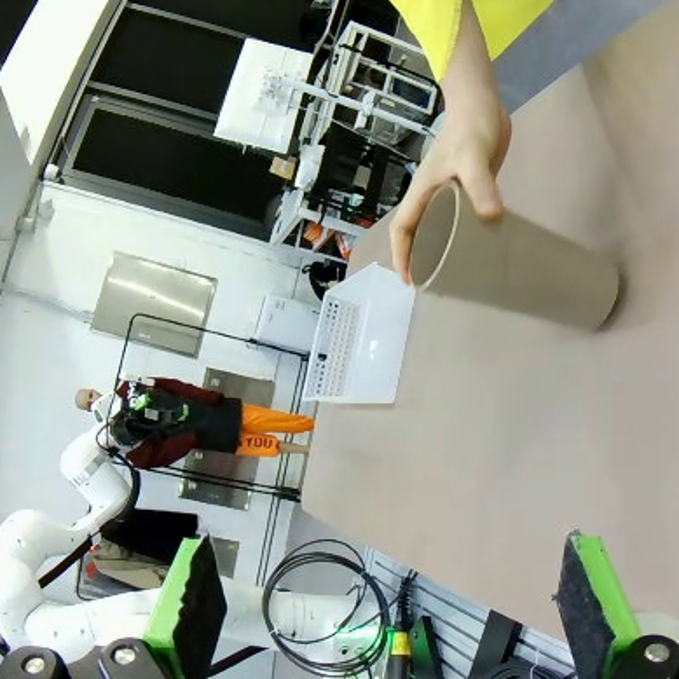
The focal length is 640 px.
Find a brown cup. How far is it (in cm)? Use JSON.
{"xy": [505, 262], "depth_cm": 46.8}
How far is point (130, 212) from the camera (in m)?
4.162
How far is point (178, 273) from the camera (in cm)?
427.4
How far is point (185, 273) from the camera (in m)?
4.285
